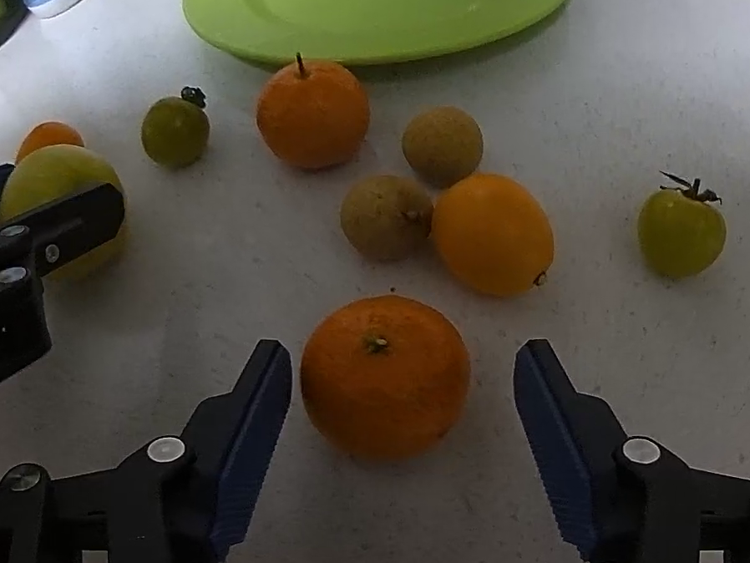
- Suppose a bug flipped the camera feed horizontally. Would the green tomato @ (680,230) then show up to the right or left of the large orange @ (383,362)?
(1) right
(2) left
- (2) left
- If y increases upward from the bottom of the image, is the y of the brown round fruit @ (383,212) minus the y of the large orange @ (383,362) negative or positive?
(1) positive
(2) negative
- (1) positive
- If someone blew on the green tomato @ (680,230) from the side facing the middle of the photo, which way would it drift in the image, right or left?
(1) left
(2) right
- (2) right
